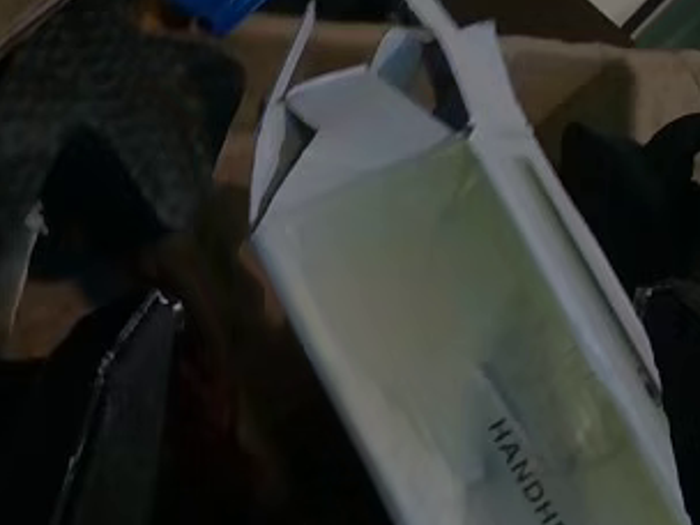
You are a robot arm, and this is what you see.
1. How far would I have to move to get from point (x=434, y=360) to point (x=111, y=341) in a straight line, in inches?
2.6 inches
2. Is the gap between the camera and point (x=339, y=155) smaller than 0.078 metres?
nope
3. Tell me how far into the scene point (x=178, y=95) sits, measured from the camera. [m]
0.149 metres
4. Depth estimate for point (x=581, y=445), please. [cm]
14.7 centimetres
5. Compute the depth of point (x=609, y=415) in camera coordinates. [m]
0.148 metres
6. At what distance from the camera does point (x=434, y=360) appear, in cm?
14.9 centimetres
